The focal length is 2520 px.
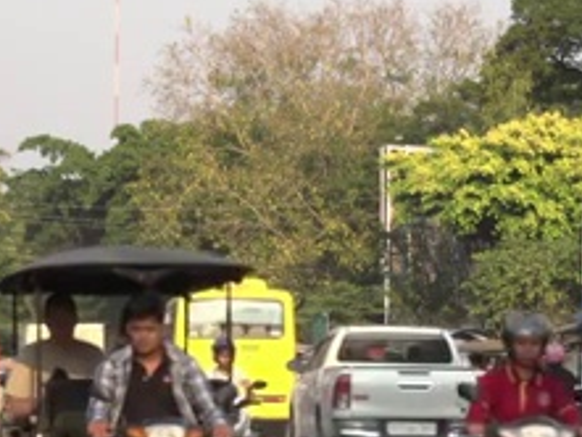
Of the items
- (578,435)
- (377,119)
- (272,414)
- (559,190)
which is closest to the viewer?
(578,435)

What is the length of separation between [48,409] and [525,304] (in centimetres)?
4581

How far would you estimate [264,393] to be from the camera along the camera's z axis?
47635 millimetres

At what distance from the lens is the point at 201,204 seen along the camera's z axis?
234 feet

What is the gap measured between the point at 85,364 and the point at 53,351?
22cm

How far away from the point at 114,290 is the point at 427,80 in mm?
57062

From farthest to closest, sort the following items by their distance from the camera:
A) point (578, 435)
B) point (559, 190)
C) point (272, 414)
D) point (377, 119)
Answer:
point (377, 119), point (559, 190), point (272, 414), point (578, 435)

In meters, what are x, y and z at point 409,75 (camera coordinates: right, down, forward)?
(3.45, -4.18, 73.49)

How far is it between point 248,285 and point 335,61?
23.0 meters

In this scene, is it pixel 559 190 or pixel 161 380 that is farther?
pixel 559 190

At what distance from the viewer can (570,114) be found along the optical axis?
2725 inches

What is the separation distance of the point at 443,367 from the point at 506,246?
3136 centimetres

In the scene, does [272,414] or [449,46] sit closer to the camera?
[272,414]

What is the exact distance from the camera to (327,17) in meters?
72.5

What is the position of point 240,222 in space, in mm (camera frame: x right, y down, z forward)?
(-1402, 113, 71095)

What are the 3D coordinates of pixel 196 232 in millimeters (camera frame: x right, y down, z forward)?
(-2670, 411, 71474)

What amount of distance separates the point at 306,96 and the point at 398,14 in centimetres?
373

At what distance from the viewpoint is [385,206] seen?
68.2 m

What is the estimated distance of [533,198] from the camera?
61.2 metres

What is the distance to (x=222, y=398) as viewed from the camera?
53.5 ft

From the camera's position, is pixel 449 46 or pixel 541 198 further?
pixel 449 46

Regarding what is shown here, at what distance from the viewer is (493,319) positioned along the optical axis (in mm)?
60558

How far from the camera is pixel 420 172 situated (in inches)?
2429
